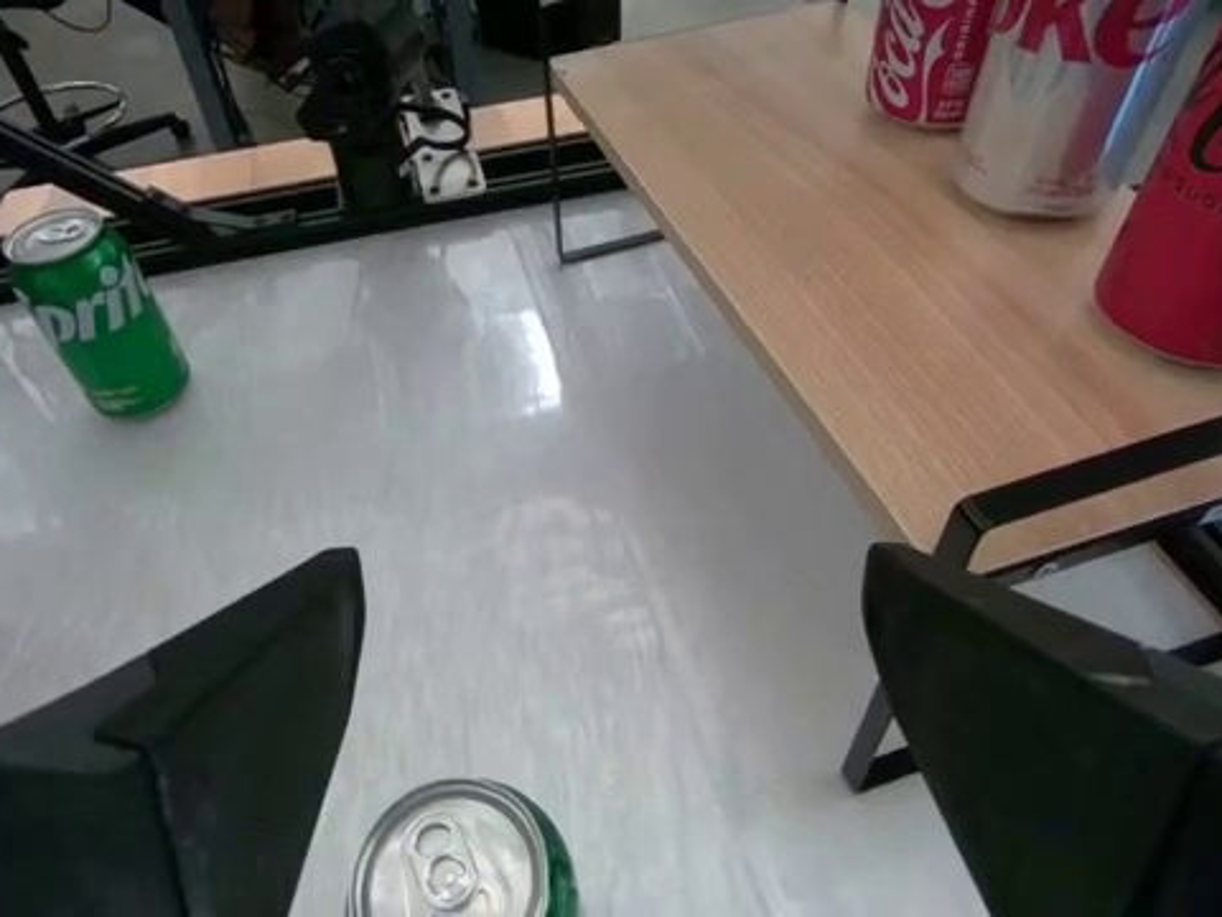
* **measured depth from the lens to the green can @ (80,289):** 47 cm
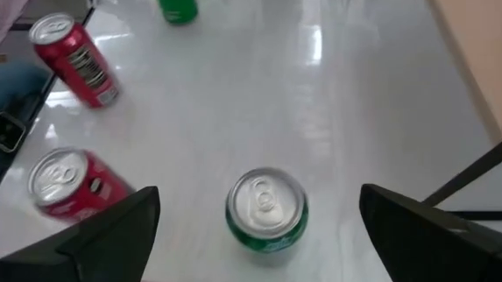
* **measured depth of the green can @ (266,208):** 21 cm
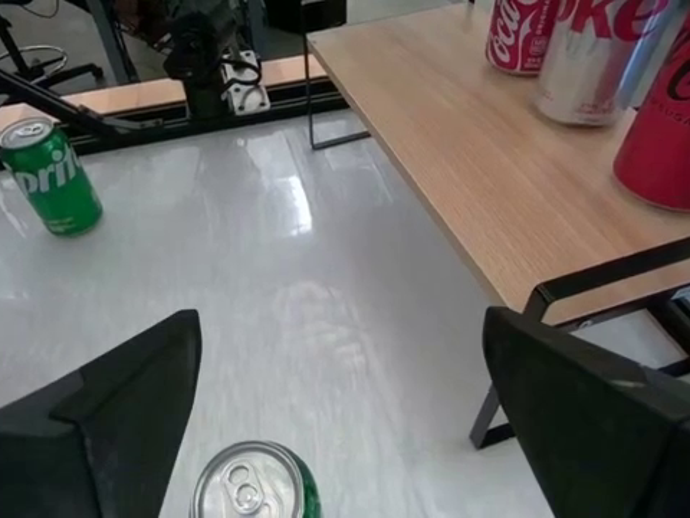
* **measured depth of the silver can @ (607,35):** 30 cm
